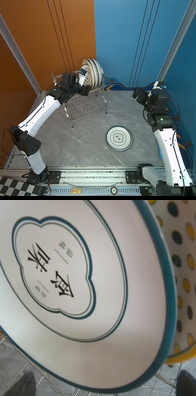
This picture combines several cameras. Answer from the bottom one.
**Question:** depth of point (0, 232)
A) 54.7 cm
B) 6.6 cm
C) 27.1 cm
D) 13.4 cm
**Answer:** D) 13.4 cm

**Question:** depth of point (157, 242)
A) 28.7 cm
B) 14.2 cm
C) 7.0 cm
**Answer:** C) 7.0 cm

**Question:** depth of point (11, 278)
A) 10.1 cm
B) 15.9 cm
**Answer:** B) 15.9 cm

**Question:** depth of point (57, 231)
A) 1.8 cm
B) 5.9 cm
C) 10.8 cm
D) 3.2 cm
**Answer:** C) 10.8 cm

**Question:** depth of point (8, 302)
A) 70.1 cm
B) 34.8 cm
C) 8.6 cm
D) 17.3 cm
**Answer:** D) 17.3 cm

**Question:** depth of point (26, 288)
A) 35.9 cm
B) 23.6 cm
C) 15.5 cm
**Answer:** C) 15.5 cm

